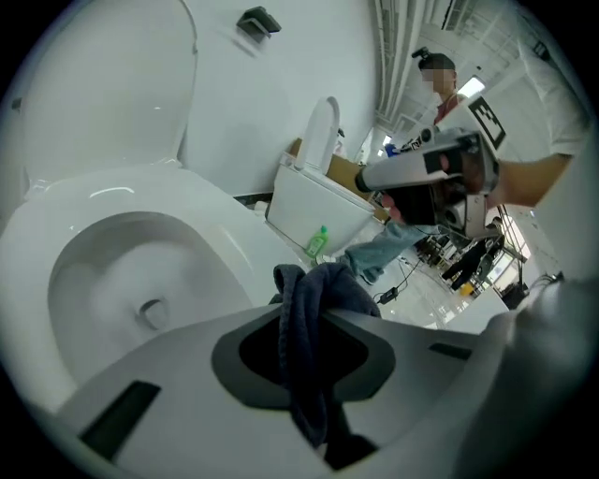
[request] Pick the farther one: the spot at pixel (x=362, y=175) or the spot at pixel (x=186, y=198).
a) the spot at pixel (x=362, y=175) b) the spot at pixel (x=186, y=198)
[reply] b
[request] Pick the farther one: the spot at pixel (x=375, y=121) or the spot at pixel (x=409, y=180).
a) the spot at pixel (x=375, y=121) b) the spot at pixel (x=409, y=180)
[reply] a
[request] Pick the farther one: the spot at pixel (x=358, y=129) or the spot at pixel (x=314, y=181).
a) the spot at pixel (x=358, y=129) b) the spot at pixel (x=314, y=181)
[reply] a
